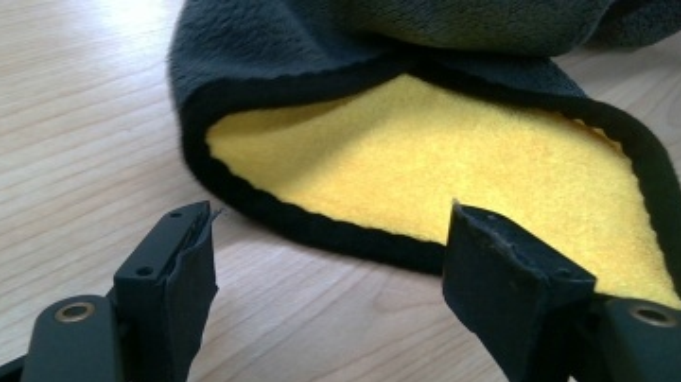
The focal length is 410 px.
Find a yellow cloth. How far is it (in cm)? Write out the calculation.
Location: (371, 156)
Edge pixels: (245, 111), (648, 222)
Size in pixels = √((648 - 245)² + (222 - 111)²) = 418 px
Actual size ≈ 14.1 cm
Depth = focal length · actual size / size in pixels = 410 · 14.1 / 418 = 13.8 cm
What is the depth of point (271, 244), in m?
0.132
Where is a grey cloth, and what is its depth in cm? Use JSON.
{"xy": [311, 27], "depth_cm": 15.6}
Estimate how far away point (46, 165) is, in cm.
14.1
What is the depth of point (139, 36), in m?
0.177
